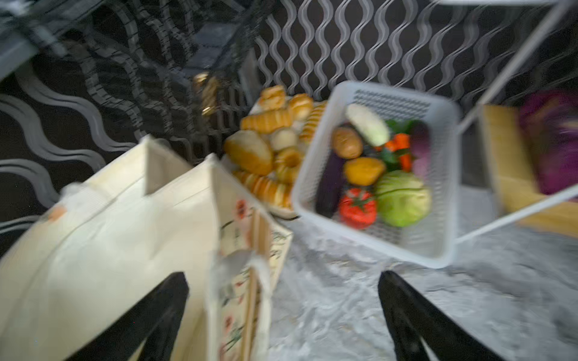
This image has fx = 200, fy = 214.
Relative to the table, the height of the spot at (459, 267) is 0.0 cm.
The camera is 44.7 cm above the table.
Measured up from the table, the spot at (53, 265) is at 22.7 cm.
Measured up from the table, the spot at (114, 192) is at 26.3 cm.
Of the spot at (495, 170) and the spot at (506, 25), the spot at (506, 25) is higher.
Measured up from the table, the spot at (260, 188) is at 3.6 cm.
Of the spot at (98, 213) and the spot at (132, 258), the spot at (132, 258) is lower.
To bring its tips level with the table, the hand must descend 34.1 cm.
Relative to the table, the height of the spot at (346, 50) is 14.8 cm.
